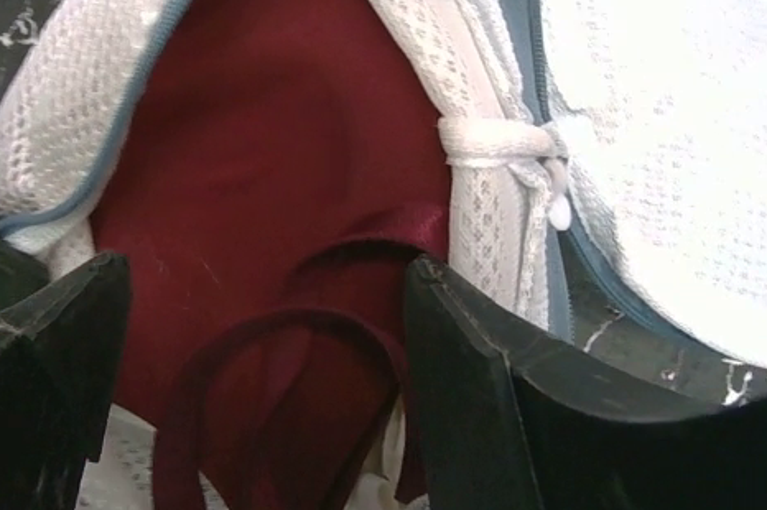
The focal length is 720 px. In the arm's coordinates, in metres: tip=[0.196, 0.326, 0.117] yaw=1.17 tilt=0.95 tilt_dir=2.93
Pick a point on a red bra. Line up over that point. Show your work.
Red bra: pixel (270, 211)
Where the gripper would land: (287, 263)
Error right in the picture ≈ -0.005 m
Error up in the picture ≈ 0.012 m
Picture right, in the arm's axes = (cos(yaw), sin(yaw)) = (cos(1.17), sin(1.17)) = (0.390, 0.921)
Picture up, in the arm's axes = (-sin(yaw), cos(yaw)) = (-0.921, 0.390)
Move = error right * picture right + error up * picture up = -0.005 * (0.390, 0.921) + 0.012 * (-0.921, 0.390) = (-0.013, 0.000) m
Target = tip + move = (0.196, 0.326) + (-0.013, 0.000) = (0.183, 0.326) m
Length of the move = sqrt((-0.013)^2 + 0.000^2) = 0.013 m
Lined up already (within 0.02 m)? 0.013 < 0.02, so yes
